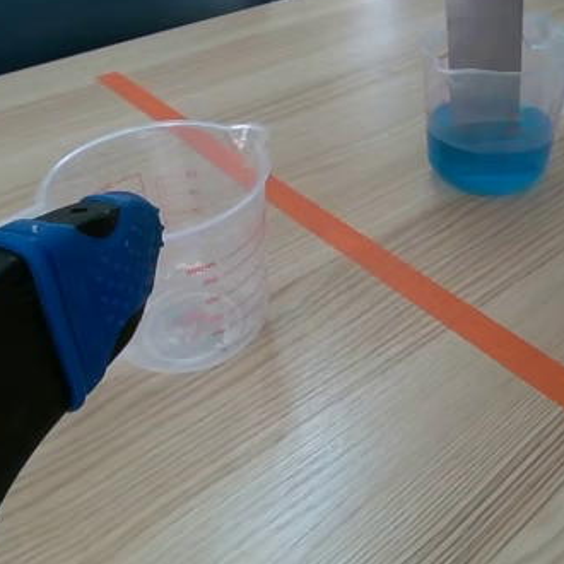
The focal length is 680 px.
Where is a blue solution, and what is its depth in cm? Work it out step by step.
Pixel: (487, 158)
Edge pixels: (429, 148), (549, 151)
Size in the image = √((549 - 429)² + (151 - 148)²) = 120 px
Actual size ≈ 7.1 cm
Depth = focal length · actual size / size in the image = 680 · 7.1 / 120 = 40.2 cm
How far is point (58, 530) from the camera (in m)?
0.24
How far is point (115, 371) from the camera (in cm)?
29.8
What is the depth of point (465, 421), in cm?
27.7
